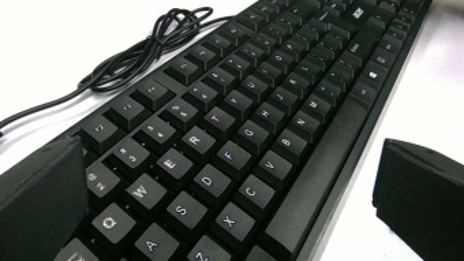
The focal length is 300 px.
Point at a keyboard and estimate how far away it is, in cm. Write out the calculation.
Pixel: (224, 145)
Edges: (122, 92), (341, 194)
Span in the image = sqrt((341 - 122)^2 + (194 - 92)^2) = 242 px
Actual span: about 13.0 cm
Depth = focal length * actual span / span in the image = 300 * 13.0 / 242 = 16.1 cm
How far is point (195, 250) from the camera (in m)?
0.118
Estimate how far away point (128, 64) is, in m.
0.212
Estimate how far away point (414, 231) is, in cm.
6.9
